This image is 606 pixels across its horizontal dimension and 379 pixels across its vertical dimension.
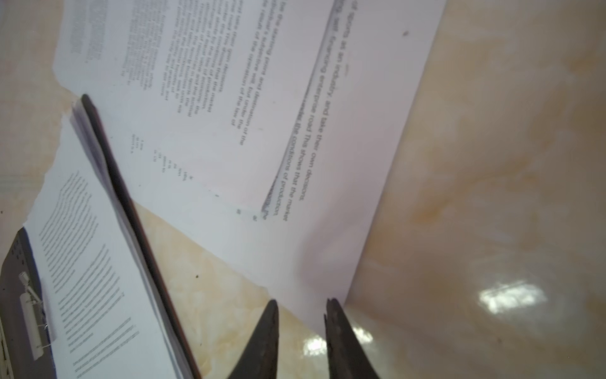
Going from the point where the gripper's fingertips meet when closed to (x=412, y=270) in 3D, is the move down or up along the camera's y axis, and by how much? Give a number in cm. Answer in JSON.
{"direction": "up", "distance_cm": 1.9}

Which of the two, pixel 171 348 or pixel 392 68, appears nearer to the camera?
pixel 392 68

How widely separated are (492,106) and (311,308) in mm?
110

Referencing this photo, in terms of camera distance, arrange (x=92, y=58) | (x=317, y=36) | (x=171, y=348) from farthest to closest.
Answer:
1. (x=92, y=58)
2. (x=171, y=348)
3. (x=317, y=36)

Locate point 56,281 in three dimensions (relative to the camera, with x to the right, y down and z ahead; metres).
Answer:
(-0.281, 0.098, 0.242)

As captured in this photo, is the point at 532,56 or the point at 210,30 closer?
the point at 532,56

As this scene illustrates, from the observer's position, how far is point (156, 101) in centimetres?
15.9

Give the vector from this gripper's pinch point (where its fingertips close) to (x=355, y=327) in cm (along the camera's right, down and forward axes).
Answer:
(2.7, 0.9, 0.5)

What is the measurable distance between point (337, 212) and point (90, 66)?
271 mm

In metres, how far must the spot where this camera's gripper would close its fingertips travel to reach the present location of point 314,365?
0.038

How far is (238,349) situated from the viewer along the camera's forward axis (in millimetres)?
131

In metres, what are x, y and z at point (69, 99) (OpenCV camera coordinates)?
(-0.246, -0.090, 0.225)

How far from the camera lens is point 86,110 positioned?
201 mm

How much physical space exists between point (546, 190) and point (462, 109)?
36mm

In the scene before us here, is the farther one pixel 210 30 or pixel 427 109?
pixel 210 30

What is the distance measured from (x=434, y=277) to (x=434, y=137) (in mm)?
52

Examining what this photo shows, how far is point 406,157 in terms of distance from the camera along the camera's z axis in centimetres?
8.8

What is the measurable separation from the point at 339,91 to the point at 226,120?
7.1 centimetres

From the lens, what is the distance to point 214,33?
132 millimetres

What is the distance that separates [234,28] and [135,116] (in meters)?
0.112

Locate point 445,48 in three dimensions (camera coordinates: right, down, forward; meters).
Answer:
(0.055, -0.051, 0.081)

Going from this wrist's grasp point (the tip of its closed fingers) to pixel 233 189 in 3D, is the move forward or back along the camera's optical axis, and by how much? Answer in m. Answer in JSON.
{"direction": "forward", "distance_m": 0.034}

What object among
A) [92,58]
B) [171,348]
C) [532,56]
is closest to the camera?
[532,56]

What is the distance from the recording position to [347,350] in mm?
65

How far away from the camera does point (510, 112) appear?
2.89 inches

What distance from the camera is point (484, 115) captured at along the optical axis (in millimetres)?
76

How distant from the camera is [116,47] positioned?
0.595 feet
